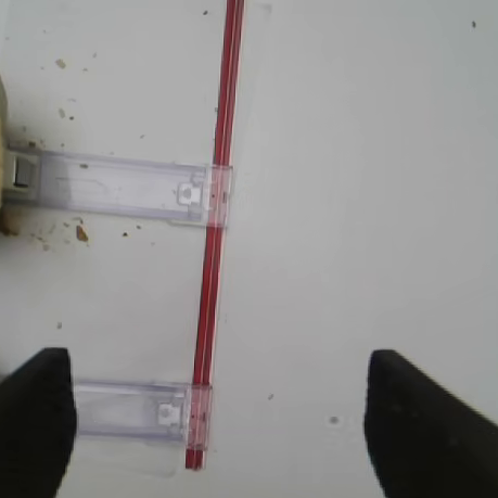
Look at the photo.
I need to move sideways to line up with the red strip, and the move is 4 mm left.
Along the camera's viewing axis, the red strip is 326 mm out.
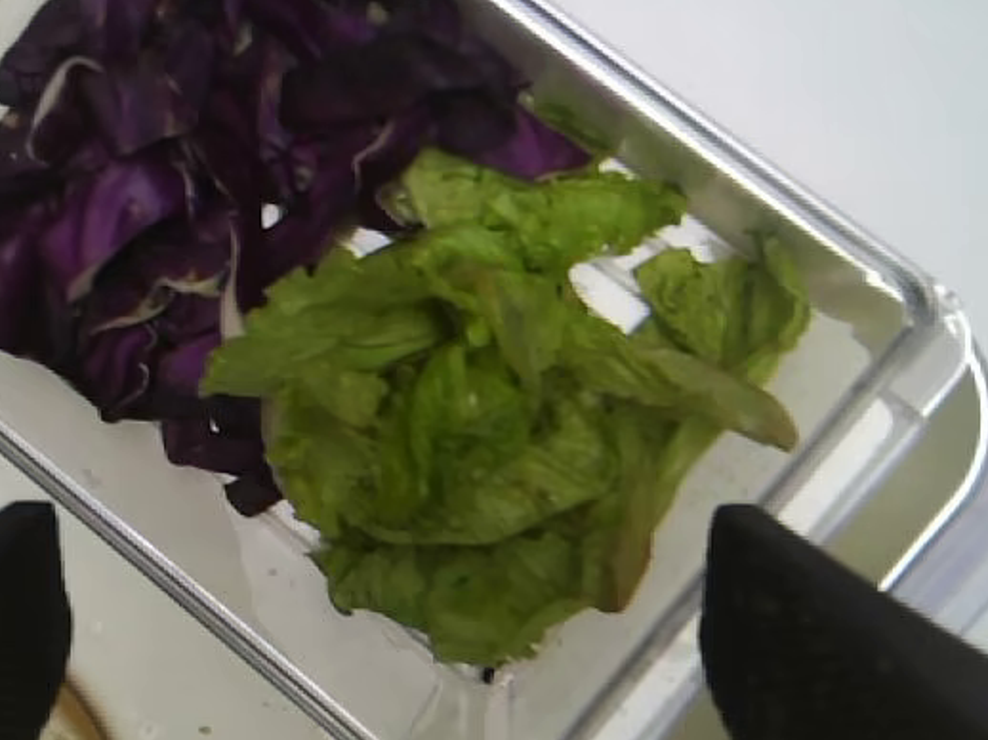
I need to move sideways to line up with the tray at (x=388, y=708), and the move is 1 mm right.
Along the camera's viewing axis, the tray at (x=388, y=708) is 230 mm out.
